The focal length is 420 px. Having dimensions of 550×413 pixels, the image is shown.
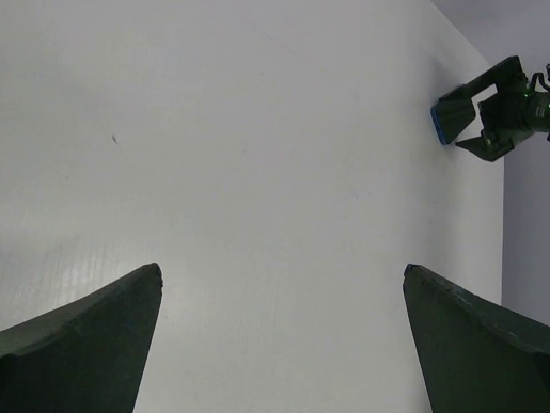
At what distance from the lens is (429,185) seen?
67.3 cm

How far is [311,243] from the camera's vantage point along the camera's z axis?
19.22 inches

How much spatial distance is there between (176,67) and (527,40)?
0.729m

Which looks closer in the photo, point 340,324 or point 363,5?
point 340,324

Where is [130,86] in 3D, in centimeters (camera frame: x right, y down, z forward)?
(-12.4, -10.2, 36.6)

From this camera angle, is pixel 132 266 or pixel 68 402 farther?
pixel 132 266

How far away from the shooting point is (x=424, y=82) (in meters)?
0.688

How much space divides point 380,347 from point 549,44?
2.244 feet

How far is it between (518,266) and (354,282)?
1.710 feet

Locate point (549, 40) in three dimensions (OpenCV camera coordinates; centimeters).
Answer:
(52.4, -31.8, 79.0)

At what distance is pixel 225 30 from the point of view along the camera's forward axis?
0.437m

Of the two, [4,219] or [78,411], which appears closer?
[78,411]

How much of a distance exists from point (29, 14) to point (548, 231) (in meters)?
0.922

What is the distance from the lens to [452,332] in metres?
0.102

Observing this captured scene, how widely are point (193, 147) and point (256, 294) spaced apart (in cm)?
16.0

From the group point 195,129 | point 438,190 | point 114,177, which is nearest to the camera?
point 114,177

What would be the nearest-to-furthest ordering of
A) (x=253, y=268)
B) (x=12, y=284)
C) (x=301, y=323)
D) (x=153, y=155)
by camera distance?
(x=12, y=284)
(x=153, y=155)
(x=253, y=268)
(x=301, y=323)

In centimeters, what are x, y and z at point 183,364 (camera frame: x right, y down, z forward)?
(-8.3, 14.2, 37.2)

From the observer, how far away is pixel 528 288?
0.831 m

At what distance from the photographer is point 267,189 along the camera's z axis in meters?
0.453

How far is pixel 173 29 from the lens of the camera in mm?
398

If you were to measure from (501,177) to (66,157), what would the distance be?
0.832m

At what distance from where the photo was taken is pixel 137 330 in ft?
0.409
